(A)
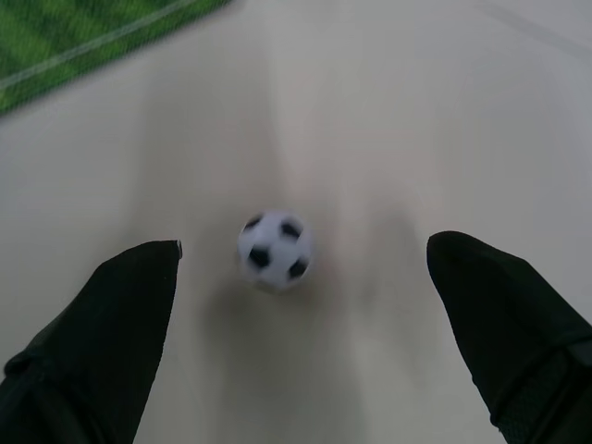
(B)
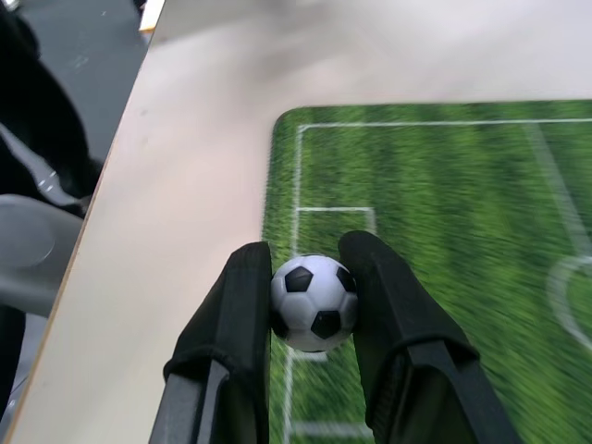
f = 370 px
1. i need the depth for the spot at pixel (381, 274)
Around 7.3 centimeters
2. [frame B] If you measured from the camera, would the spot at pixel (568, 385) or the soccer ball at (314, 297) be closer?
The soccer ball at (314, 297)
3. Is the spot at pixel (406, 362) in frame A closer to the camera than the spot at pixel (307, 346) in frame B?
No
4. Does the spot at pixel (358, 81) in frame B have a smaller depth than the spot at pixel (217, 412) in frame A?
No
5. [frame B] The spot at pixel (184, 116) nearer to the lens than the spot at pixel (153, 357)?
No
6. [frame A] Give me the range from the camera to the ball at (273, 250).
Around 11.7 centimeters
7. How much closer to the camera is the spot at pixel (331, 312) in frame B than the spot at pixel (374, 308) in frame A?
4.0 centimeters
